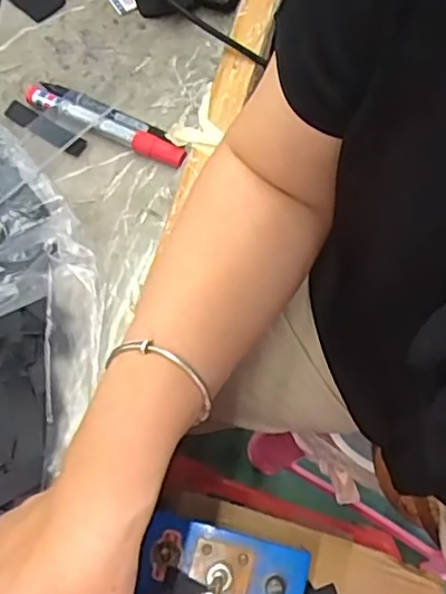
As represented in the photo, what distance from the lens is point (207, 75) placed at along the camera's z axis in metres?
0.508

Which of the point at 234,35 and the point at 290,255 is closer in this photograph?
the point at 290,255

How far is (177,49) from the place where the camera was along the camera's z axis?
511 millimetres

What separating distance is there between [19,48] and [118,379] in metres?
0.325

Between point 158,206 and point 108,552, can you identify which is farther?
point 158,206

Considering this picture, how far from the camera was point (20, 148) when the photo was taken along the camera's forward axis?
18.70 inches

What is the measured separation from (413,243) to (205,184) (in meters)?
0.139

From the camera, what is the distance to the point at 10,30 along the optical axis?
1.720 ft

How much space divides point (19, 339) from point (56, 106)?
0.592ft

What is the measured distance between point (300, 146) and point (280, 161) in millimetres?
16

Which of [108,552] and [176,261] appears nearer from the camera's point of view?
[108,552]

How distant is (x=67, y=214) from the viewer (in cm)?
46.0

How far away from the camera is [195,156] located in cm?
45.6

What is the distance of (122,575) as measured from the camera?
1.059 feet

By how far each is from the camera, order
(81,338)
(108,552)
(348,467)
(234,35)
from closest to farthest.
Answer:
(108,552), (81,338), (234,35), (348,467)

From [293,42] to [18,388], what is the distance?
0.279m

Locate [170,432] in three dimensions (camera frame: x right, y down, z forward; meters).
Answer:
(-0.026, 0.067, 0.340)

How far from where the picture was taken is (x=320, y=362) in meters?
0.515

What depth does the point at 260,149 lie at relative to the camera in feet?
1.103

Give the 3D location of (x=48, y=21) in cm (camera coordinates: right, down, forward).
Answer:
(-14.7, -23.2, 52.5)

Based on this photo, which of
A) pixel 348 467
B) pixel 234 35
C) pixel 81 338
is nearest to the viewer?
pixel 81 338

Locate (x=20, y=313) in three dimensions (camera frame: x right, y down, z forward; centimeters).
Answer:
(-13.2, 0.9, 43.8)

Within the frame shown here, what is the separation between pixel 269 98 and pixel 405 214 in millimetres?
103
